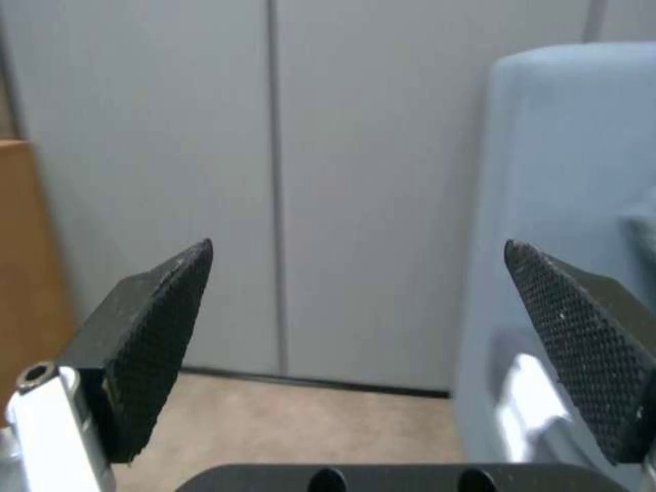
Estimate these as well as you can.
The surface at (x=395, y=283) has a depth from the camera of 80.0cm.
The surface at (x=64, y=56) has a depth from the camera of 71.1cm.
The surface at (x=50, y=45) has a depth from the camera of 70.7cm.
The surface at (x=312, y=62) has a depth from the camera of 65.8cm.
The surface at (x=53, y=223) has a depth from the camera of 83.0cm.
